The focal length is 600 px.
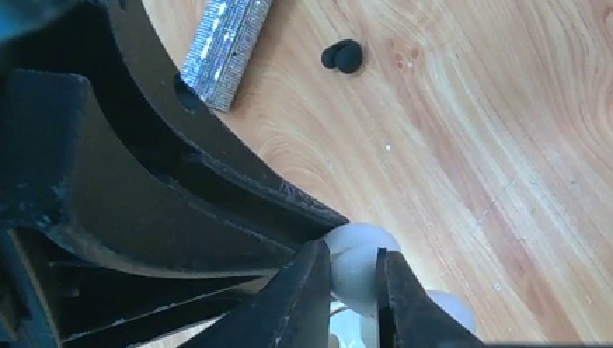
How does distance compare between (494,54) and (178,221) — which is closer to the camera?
(178,221)

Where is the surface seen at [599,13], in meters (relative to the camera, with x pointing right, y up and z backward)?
(0.151, 0.083, -0.295)

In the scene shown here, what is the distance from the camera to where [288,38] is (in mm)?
417

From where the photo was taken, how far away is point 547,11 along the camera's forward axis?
311mm

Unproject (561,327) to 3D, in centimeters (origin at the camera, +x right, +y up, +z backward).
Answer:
(12.2, -7.3, -27.3)

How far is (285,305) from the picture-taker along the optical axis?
10.2 cm

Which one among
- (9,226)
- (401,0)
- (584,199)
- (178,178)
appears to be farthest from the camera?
(401,0)

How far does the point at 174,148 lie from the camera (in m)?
0.13

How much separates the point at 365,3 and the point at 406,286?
305 millimetres

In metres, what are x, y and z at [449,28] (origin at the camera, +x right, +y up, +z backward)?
(0.084, 0.085, -0.345)

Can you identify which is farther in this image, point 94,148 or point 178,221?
point 178,221

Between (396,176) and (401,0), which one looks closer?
(396,176)

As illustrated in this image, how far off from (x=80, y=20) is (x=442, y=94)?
0.874ft

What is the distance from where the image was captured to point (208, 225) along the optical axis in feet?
0.43

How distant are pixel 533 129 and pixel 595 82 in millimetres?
38

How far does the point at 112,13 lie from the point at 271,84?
1.050ft

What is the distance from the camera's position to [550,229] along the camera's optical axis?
28.6 cm

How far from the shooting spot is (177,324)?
0.16m

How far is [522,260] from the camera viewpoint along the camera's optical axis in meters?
0.29

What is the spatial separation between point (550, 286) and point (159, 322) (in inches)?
7.79

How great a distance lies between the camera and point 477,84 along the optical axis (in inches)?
12.86

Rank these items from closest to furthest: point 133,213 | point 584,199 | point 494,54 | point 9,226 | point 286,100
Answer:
point 9,226 < point 133,213 < point 584,199 < point 494,54 < point 286,100

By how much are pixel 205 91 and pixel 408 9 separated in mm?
142
